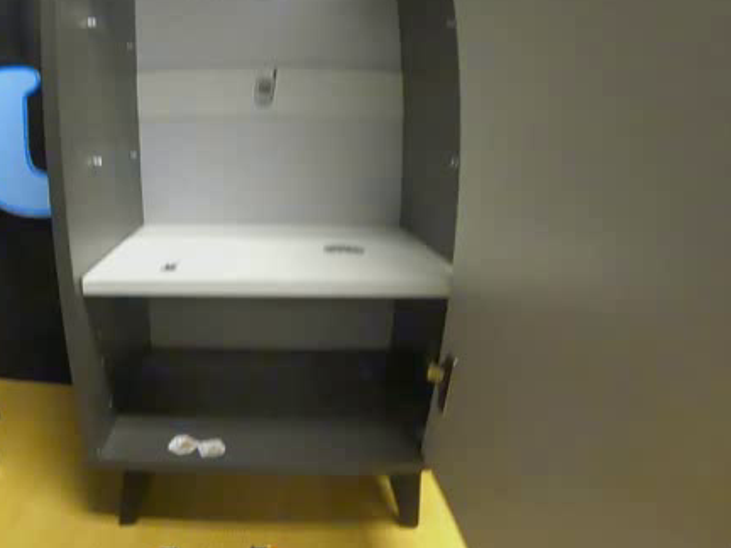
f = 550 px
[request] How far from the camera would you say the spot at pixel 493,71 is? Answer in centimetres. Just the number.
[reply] 37.7
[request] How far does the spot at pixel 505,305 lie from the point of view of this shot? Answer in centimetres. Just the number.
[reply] 38.6
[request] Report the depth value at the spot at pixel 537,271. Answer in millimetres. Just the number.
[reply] 342
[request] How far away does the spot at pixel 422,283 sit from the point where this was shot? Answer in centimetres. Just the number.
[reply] 49.5
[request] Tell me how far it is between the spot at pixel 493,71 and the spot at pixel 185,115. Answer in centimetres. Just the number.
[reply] 43.4
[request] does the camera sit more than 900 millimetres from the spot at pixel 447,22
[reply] No.
